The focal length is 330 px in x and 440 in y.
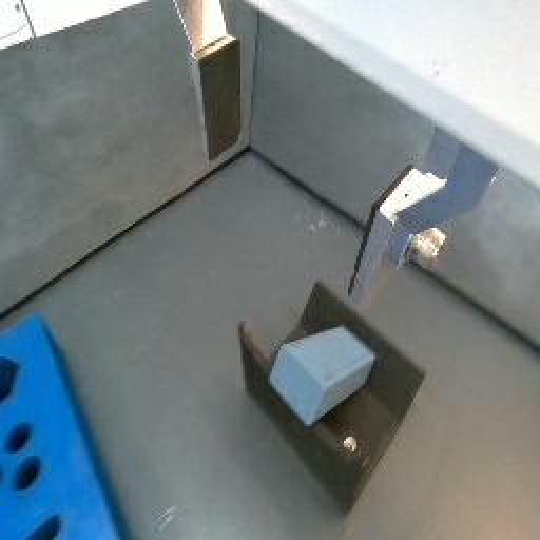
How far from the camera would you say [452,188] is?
3.56 inches

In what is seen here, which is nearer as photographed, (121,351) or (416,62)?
(416,62)

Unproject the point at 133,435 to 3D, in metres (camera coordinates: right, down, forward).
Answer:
(-0.118, 0.112, 0.299)

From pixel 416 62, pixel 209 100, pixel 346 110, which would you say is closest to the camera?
pixel 416 62

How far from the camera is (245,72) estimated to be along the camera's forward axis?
21.59 inches

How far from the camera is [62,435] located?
0.816 ft

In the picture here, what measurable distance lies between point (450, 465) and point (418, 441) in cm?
2.6

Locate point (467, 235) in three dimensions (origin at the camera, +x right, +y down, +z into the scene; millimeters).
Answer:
(225, -31, 362)

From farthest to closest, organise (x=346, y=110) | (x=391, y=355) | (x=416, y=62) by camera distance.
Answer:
1. (x=346, y=110)
2. (x=391, y=355)
3. (x=416, y=62)

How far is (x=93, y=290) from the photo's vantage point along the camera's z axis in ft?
1.311

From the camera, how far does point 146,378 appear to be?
0.331 m

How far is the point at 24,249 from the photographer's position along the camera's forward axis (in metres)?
0.390

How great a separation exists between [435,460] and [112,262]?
0.392 m

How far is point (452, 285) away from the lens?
368mm

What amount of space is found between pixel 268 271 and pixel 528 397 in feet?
0.895

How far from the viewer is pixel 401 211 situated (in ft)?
0.339

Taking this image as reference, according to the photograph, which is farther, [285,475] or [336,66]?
[336,66]

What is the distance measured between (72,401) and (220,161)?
0.337m

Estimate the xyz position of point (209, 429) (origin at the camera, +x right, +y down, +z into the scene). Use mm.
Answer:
(-49, 107, 300)

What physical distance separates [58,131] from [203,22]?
1.240 feet

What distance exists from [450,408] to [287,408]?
0.158m

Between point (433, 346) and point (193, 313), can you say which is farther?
point (193, 313)

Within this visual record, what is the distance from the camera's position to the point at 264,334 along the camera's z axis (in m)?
0.354
